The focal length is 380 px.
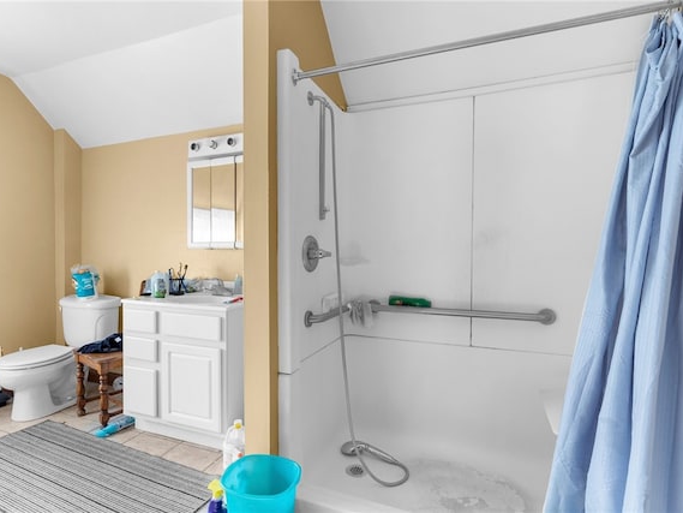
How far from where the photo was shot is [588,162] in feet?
5.36

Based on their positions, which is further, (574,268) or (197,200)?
(197,200)

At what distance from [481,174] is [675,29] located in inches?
33.7

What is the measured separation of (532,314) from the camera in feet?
5.62

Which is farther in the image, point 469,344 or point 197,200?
point 197,200

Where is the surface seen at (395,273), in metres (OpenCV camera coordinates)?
(0.27, 0.09, 1.96)

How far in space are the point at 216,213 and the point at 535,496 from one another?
2436 millimetres

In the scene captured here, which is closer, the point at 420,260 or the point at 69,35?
the point at 420,260

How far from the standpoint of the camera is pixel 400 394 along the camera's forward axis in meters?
1.94

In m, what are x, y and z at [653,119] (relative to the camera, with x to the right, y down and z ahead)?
(0.75, -0.33, 0.93)

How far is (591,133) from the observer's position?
1628mm

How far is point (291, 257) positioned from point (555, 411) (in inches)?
42.8

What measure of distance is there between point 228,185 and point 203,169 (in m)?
0.26

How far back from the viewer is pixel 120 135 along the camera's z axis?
3.01 meters

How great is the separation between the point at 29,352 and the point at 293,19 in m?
2.84

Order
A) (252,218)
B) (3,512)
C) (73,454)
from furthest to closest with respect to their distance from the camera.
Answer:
(73,454), (3,512), (252,218)

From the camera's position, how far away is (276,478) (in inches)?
53.6

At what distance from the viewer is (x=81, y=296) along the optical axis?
2.94 meters

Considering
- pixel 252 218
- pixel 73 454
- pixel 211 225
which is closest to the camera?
pixel 252 218

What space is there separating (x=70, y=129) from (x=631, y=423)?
3.98m

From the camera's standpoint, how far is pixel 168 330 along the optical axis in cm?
226

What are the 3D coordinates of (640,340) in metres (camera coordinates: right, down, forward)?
(0.67, 0.19, 0.87)

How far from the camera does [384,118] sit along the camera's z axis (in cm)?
193
